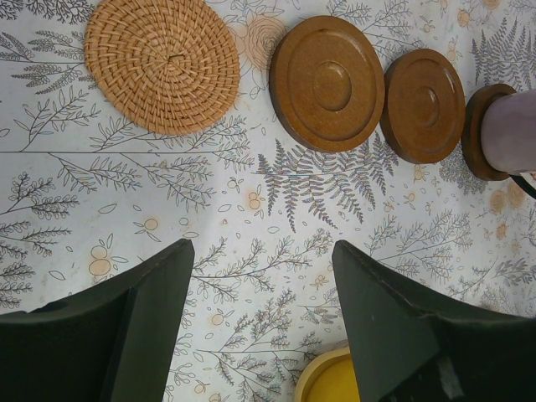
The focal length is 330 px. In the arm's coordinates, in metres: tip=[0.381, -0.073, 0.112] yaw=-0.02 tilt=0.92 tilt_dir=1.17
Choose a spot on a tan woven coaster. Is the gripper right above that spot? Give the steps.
Tan woven coaster: at (162, 56)
Spot straight below the gripper: (203, 224)
Offset right in the image ~ -0.029 m
Offset up in the image ~ 0.113 m
Image right, in the arm's axes = (cos(yaw), sin(yaw)) = (cos(-0.02), sin(-0.02)) = (1.000, -0.020)
Image up, in the arm's axes = (-sin(yaw), cos(yaw)) = (0.020, 1.000)
Move = offset right * image right + offset up * image up = -0.029 * (1.000, -0.020) + 0.113 * (0.020, 1.000) = (-0.027, 0.114) m
Target = tip + move = (0.381, -0.073) + (-0.027, 0.114) = (0.354, 0.041) m
Length of the move = sqrt((-0.027)**2 + 0.114**2) = 0.117 m
Lined up (within 0.02 m)? 0.117 >= 0.02, so no
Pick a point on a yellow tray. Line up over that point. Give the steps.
Yellow tray: at (327, 380)
Spot straight below the gripper: (203, 224)
Offset right in the image ~ 0.106 m
Offset up in the image ~ -0.141 m
Image right, in the arm's axes = (cos(yaw), sin(yaw)) = (cos(-0.02), sin(-0.02)) = (1.000, -0.020)
Image up, in the arm's axes = (-sin(yaw), cos(yaw)) = (0.020, 1.000)
Move = offset right * image right + offset up * image up = 0.106 * (1.000, -0.020) + (-0.141) * (0.020, 1.000) = (0.103, -0.143) m
Target = tip + move = (0.381, -0.073) + (0.103, -0.143) = (0.484, -0.216) m
Length of the move = sqrt(0.103**2 + (-0.143)**2) = 0.176 m
Already lined up (within 0.02 m)? 0.176 >= 0.02, so no
